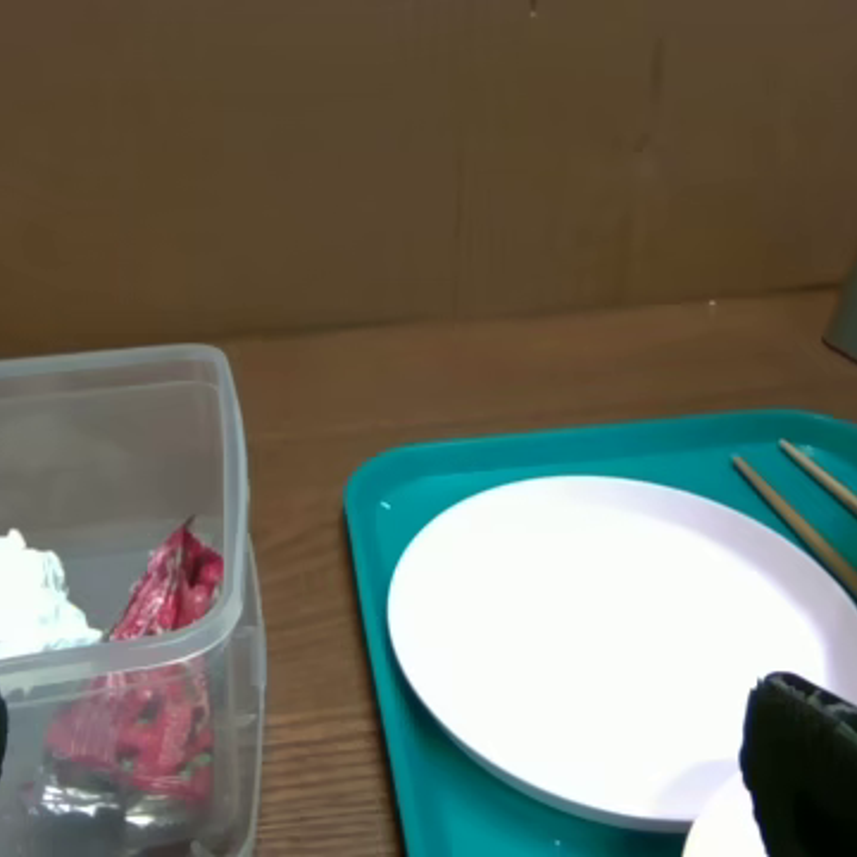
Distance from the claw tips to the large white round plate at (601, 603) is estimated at 26.5cm.
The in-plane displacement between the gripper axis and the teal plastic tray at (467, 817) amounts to 3.0cm to the right and 15.6cm down.
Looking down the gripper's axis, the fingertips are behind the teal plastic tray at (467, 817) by 10.3cm.
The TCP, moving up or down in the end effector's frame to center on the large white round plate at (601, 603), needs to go 14.4cm down.
